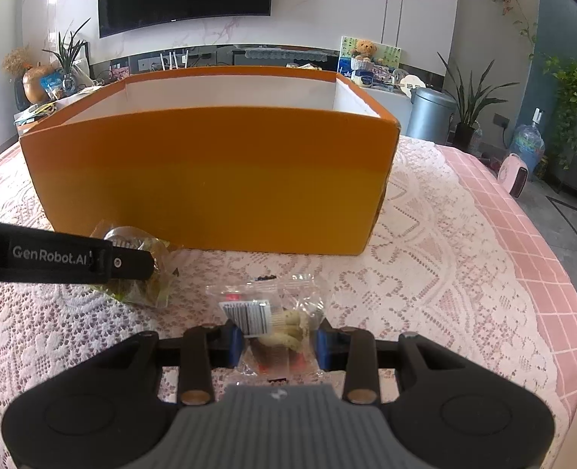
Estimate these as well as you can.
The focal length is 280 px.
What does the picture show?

A black gripper holds a small clear plastic packet with a label over a patterned surface, in front of an open orange-brown box, with another packet beside it.

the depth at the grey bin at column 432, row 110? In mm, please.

About 1271mm.

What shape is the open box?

The open box is rectangular.

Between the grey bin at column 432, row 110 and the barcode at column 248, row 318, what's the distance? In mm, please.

1563mm or so.

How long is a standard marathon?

A standard marathon is about 42.2 kilometres long.

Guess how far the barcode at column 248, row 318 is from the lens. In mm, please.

About 110mm from the camera.

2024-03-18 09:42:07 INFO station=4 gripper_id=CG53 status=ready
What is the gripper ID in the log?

The gripper ID is CG53.

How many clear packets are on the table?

There are two clear packets.

